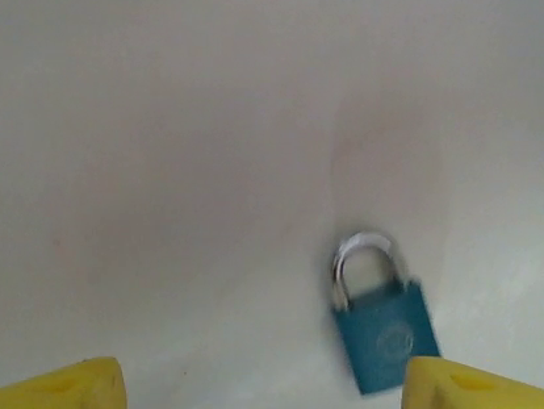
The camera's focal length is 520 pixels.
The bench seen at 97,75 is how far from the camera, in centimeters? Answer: I'd estimate 12 centimeters.
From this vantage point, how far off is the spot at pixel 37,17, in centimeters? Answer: It's about 12 centimeters away.
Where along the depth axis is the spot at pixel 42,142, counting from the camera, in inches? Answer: Roughly 5 inches from the viewpoint.
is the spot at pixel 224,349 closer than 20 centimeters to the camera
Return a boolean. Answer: true
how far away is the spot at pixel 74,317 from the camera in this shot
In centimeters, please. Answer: Close to 13 centimeters.
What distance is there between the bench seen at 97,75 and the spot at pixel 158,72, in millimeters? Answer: It comes to 15 millimeters.
